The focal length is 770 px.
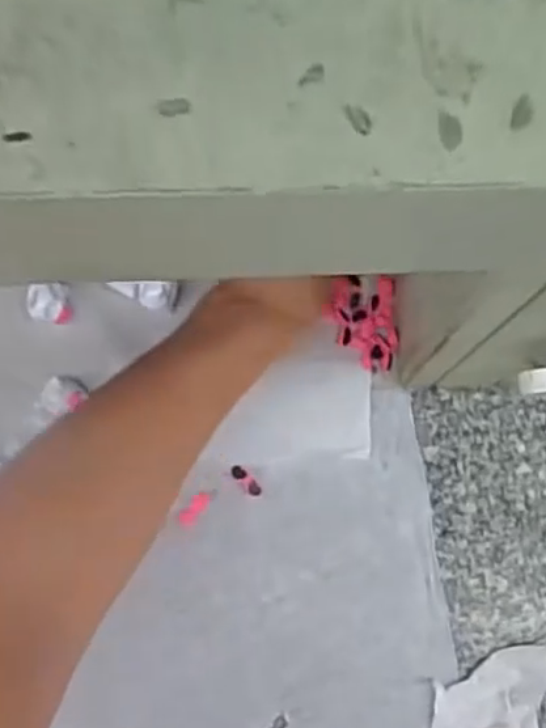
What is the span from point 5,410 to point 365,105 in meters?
0.326

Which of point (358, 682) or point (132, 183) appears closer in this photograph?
point (132, 183)

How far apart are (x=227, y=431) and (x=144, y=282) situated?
0.098 meters

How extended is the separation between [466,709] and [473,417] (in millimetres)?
187

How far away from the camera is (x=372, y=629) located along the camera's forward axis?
18.11 inches

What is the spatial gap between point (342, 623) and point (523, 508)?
0.139 metres

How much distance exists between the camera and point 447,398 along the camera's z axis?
0.493 metres

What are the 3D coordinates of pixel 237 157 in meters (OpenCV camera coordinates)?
(-0.008, -0.050, 0.210)

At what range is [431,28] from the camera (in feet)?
0.711

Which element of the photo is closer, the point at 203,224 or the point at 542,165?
the point at 542,165

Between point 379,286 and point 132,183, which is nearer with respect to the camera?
point 132,183

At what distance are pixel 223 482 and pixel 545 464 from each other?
0.209m

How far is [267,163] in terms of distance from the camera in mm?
211

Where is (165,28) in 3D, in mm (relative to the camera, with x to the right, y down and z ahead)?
(-26, -80, 214)

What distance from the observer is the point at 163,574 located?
0.453 m

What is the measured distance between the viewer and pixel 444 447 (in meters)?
0.486

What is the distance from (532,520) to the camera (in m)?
0.477

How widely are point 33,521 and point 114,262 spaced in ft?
0.762

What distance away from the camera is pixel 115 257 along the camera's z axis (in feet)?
1.583

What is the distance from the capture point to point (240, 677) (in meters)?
0.448

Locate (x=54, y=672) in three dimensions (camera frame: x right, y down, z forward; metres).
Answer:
(-0.077, 0.109, 0.260)
